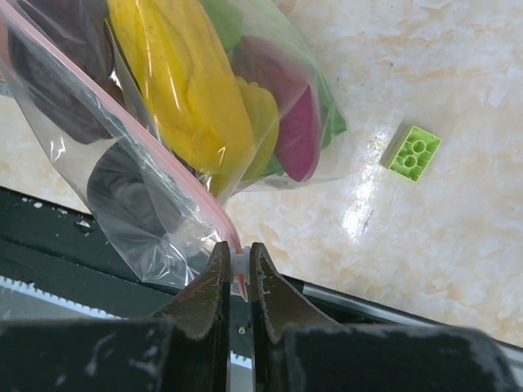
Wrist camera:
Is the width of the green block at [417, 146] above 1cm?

yes

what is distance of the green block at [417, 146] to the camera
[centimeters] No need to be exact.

Roughly 35cm from the viewpoint.

